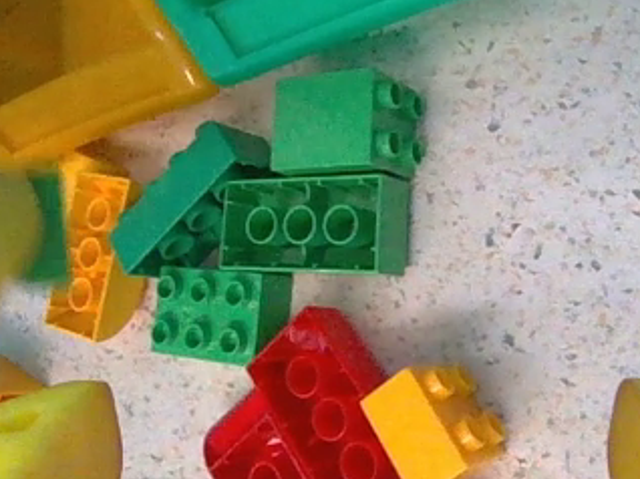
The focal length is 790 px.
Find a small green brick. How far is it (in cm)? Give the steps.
Location: (220, 316)
Opposite edges: (217, 361), (226, 271)
Size in pixels = √((226 - 217)² + (361 - 271)²) = 90 px
Physical size ≈ 3.1 cm
Distance from the camera = focal length × physical size / size in pixels = 790 × 3.1 / 90 = 27.2 cm
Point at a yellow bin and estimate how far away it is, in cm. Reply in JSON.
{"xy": [33, 35], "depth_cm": 36.5}
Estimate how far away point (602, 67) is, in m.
0.25
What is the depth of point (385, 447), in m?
0.23
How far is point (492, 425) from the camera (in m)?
0.23
